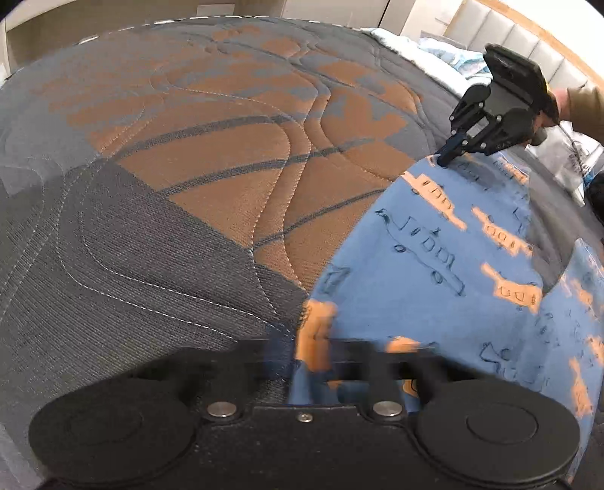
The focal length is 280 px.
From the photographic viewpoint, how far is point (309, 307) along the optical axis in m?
0.17

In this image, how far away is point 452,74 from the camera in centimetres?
69.0

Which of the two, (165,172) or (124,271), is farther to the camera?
(165,172)

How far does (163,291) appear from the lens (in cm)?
15.3

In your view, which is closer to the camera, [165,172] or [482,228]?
[165,172]

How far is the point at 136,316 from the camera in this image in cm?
14.0

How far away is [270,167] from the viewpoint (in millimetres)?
235

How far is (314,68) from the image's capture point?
416mm

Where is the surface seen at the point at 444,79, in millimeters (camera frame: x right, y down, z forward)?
(417, -561, 652)

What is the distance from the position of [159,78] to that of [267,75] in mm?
158

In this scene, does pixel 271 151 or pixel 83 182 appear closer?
pixel 83 182

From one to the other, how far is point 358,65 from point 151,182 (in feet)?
1.76

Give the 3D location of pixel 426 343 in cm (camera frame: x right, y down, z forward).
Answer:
(7.7, 5.1, 16.6)

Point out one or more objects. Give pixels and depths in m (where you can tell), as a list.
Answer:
- clear plastic bag (566, 158)
- light blue blanket (434, 49): 0.763 m
- blue pants (445, 271)
- padded headboard (528, 41)
- quilted bedspread (226, 169): 0.220 m

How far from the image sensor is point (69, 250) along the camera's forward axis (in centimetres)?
14.4

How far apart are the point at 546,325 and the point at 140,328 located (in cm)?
34.0

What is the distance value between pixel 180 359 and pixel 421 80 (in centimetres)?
80.6

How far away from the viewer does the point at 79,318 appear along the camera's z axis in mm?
126
